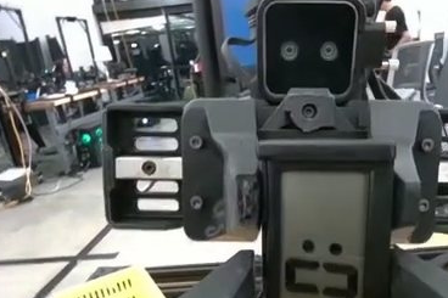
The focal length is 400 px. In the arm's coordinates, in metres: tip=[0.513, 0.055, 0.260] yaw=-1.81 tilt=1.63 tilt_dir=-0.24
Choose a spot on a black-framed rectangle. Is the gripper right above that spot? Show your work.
Black-framed rectangle: pixel (320, 269)
Going straight down, the gripper lands at: (317, 262)
Error right in the picture ≈ 0.001 m
Error up in the picture ≈ -0.007 m
Picture right, in the arm's axes = (cos(yaw), sin(yaw)) = (cos(-1.81), sin(-1.81)) = (-0.237, -0.972)
Picture up, in the arm's axes = (-sin(yaw), cos(yaw)) = (0.972, -0.237)
Move = error right × picture right + error up × picture up = 0.001 × (-0.237, -0.972) + (-0.007) × (0.972, -0.237) = (-0.007, 0.001) m
New position = tip + move = (0.513, 0.055) + (-0.007, 0.001) = (0.506, 0.056) m
Distance to move = √((-0.007)² + 0.001²) = 0.007 m
Lined up (within 0.02 m)? 0.007 < 0.02, so yes
